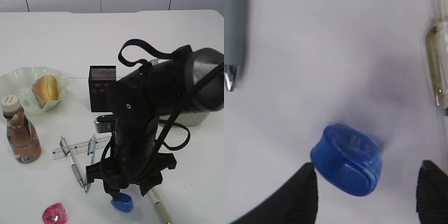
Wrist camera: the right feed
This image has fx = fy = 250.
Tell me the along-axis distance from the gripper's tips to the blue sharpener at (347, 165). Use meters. around 0.007 meters
